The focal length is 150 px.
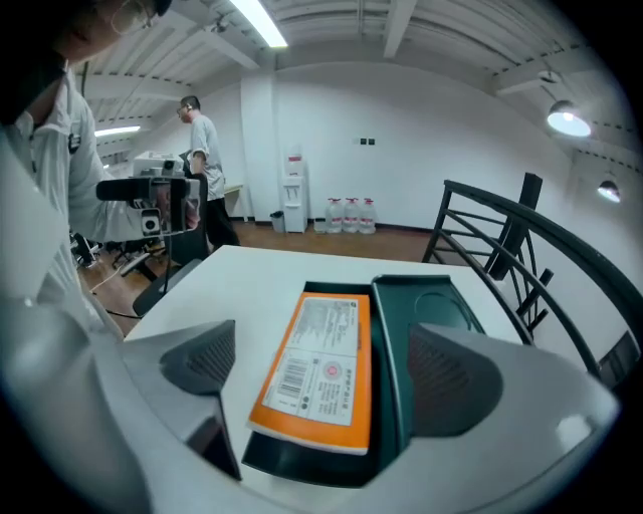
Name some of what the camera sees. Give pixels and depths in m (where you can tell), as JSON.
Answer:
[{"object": "orange tissue pack", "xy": [311, 341], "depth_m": 0.148}, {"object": "dark green box", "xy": [427, 307], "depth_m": 0.176}, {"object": "black railing", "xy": [502, 232]}, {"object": "person", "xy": [200, 151]}]

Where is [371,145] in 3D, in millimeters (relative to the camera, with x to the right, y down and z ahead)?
(764, -1633, 1939)

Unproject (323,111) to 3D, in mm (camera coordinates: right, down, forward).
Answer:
(38, -2106, 1770)

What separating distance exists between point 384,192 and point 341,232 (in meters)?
0.987

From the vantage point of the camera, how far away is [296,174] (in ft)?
6.710

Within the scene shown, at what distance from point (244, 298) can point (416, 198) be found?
2814mm

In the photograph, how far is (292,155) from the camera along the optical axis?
1.899m

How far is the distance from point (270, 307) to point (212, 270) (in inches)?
8.73

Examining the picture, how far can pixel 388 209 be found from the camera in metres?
2.429

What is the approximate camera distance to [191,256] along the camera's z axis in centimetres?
76.5

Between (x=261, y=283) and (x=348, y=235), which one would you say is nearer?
(x=261, y=283)

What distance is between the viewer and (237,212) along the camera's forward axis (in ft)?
9.916

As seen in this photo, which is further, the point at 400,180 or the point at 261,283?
the point at 400,180

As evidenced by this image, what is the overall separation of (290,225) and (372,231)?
138.3cm

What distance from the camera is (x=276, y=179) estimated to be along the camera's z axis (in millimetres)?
2366

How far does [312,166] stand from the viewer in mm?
2248

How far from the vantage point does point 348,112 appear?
5.678 feet

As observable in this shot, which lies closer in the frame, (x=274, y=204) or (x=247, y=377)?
(x=247, y=377)
